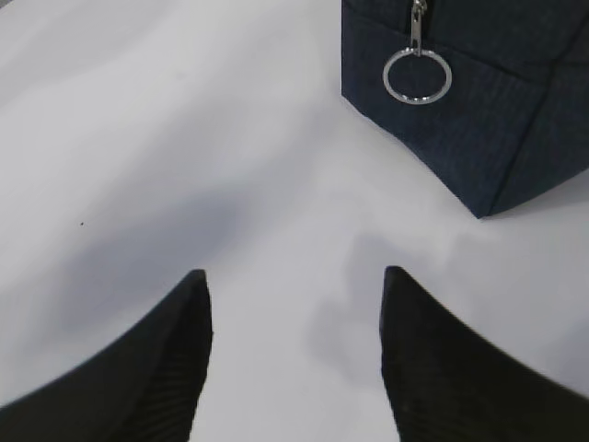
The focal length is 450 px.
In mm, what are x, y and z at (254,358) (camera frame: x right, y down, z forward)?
(-21, 78, 228)

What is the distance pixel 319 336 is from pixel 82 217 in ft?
0.62

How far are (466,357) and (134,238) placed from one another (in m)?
0.25

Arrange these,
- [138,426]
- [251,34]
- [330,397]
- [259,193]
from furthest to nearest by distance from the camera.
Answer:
1. [251,34]
2. [259,193]
3. [330,397]
4. [138,426]

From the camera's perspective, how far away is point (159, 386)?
0.269ft

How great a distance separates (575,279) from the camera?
0.21 m

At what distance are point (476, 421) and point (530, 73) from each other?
0.465 feet

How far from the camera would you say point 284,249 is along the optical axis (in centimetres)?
26.0

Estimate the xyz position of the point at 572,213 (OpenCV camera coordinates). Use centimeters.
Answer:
(14.1, 0.5, 23.3)

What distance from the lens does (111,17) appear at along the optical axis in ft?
1.57

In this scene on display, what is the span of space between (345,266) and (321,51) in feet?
0.63

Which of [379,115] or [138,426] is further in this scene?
[379,115]

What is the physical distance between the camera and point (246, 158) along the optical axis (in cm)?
30.9

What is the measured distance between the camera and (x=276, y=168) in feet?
0.97

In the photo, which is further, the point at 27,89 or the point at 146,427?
the point at 27,89

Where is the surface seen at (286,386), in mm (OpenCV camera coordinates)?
(-5, 87, 217)

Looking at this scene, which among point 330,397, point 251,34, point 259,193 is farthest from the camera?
point 251,34

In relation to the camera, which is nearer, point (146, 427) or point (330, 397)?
point (146, 427)

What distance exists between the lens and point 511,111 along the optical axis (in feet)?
0.59

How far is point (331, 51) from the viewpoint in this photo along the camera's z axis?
0.35m

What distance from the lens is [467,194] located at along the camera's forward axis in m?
0.23

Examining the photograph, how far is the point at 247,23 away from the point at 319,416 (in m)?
0.33

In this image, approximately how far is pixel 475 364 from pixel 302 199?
20.5cm
